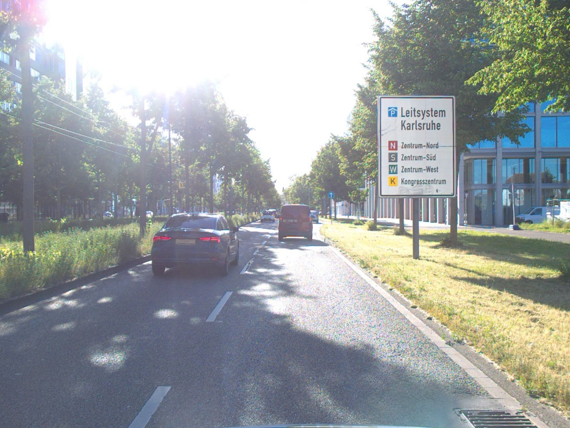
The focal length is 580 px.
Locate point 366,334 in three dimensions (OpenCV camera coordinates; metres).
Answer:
(1.05, 1.49, 7.45)

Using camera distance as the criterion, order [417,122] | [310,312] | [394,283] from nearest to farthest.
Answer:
1. [310,312]
2. [394,283]
3. [417,122]

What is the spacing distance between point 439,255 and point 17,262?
12.9 metres

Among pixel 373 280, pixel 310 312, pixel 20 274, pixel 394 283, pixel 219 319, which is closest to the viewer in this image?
pixel 219 319

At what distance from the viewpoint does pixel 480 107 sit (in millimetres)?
19199

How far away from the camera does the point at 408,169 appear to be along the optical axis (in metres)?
17.6

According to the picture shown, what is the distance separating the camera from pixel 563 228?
34848mm

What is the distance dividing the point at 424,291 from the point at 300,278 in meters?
3.79

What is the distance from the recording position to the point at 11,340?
7.06m

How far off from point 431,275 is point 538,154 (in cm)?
5022

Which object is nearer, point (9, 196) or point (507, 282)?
point (507, 282)

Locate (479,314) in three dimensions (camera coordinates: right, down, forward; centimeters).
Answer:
(282, 139, 826)

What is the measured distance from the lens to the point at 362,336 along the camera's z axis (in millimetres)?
7394

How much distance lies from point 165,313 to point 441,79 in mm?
14862

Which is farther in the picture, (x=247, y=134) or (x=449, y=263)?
(x=247, y=134)

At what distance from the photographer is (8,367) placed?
19.2 feet

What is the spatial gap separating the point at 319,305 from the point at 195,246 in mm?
3545

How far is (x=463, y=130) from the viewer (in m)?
19.2

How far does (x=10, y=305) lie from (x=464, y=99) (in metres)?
14.5

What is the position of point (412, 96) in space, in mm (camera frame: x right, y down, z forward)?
(4705, -4110, 21068)

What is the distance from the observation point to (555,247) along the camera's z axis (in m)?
21.2

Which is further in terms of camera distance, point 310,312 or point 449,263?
point 449,263

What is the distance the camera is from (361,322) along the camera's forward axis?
8.40 metres
